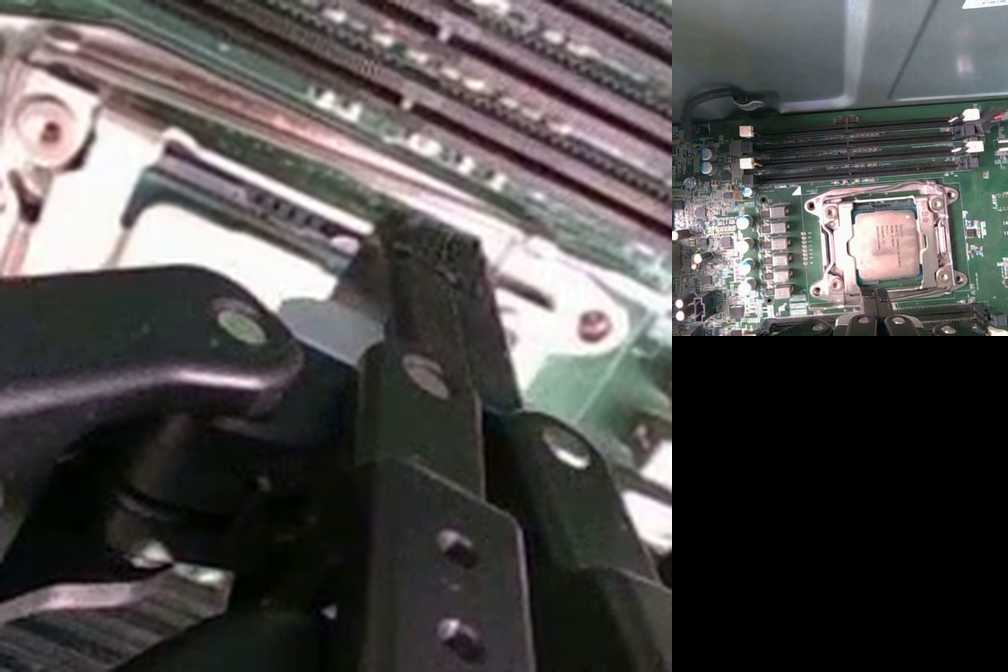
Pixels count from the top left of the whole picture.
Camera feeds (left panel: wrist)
Query: Camera-to-cover at [39, 105] range, in millimetres? Tell me briefly.
Result: 165 millimeters from the camera.
Query: Quick one: depth of the spot at pixel [71, 226], in millimetres? Tell me briefly.
Result: Around 173 millimeters.
Query: Guess how far the spot at pixel [397, 594] is from the lens. In millimetres, please. Tell me briefly.
Result: 85 millimeters.
